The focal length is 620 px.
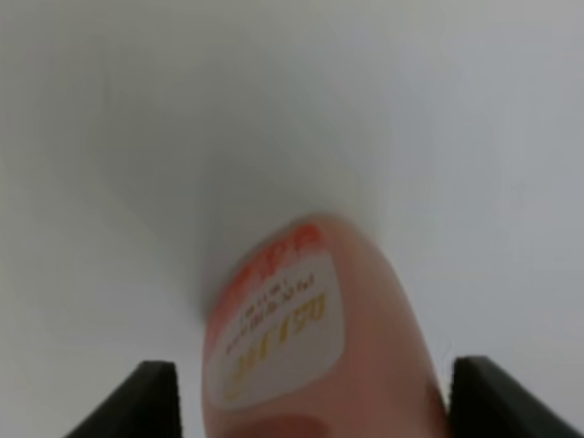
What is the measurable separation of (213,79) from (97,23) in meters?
0.03

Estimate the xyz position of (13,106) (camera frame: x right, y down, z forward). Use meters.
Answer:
(-0.061, -0.024, 0.138)

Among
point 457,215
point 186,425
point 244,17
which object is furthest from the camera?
point 186,425

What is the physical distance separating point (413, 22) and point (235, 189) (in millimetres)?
55

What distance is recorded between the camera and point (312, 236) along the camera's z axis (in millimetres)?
146

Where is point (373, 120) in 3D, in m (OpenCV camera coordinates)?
(0.019, -0.023, 0.144)

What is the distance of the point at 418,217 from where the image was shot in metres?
0.16

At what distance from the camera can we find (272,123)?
143mm

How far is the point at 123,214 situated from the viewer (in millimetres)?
150

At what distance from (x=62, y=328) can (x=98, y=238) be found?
0.094 ft

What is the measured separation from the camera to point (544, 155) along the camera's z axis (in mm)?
151

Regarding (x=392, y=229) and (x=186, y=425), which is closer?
(x=392, y=229)

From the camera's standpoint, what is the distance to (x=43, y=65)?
0.13 metres

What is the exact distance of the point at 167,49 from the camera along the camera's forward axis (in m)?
0.13

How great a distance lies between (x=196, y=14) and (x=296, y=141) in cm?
3.5

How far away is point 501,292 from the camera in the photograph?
0.17 metres

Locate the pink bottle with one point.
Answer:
[300, 360]

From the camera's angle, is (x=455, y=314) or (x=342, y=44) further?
(x=455, y=314)
